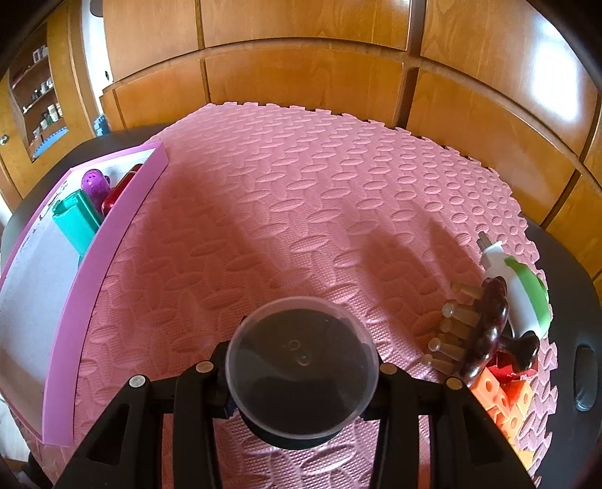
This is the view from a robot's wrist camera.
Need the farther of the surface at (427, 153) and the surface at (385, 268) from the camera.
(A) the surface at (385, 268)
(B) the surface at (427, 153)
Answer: (B) the surface at (427, 153)
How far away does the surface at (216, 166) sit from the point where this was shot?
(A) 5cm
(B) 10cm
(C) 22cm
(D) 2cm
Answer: (C) 22cm
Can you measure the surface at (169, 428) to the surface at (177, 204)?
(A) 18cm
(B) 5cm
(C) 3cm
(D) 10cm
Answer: (A) 18cm
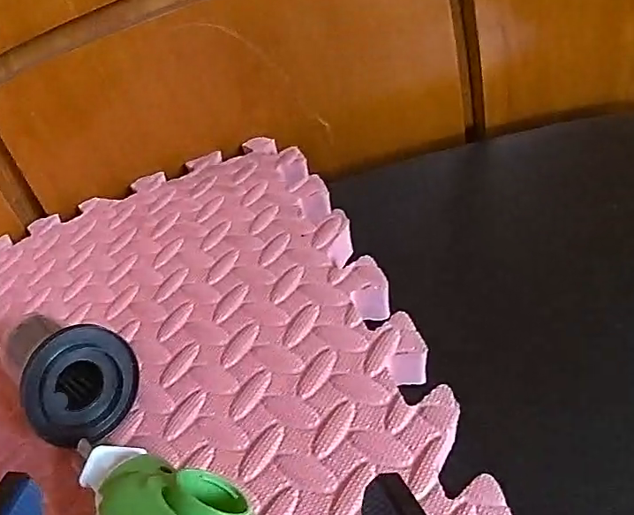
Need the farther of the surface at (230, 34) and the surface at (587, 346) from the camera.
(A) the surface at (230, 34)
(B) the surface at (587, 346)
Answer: (A) the surface at (230, 34)
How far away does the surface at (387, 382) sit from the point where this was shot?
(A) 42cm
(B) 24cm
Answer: (B) 24cm
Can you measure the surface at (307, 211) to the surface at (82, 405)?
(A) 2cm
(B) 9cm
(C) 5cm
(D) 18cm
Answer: (D) 18cm
